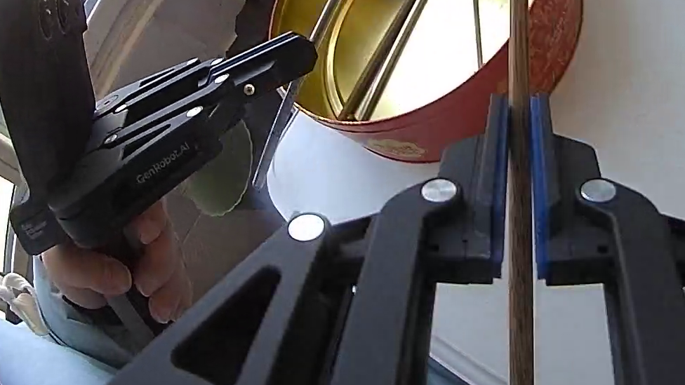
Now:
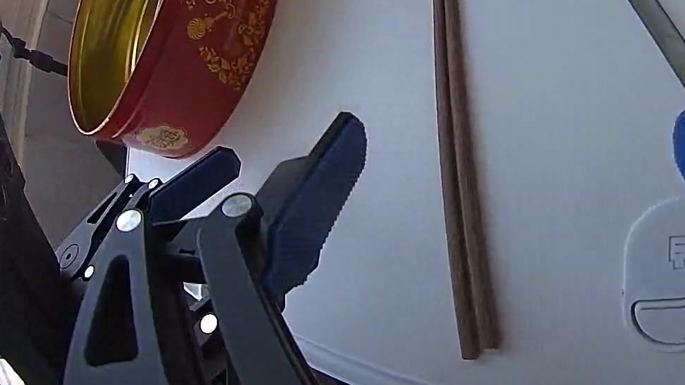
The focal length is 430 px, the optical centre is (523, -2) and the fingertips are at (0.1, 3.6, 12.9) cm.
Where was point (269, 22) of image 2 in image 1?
[552, 90]
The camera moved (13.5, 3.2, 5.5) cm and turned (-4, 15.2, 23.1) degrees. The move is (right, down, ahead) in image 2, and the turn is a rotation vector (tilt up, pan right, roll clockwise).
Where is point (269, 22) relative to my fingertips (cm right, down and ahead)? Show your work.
Match in image 1: (552, 90)
Lens distortion: too large to triangulate
Depth by eye ≈ 26.0 cm
Right of the camera ≈ -17.5 cm
Down from the camera ≈ 1.6 cm
From the fingertips = (right, down, depth) - fingertips = (-17.5, 1.6, 26.0) - (0.1, 3.6, 12.9) = (-17.6, -2.0, 13.1) cm
If I closed now, would that point be between the fingertips? no
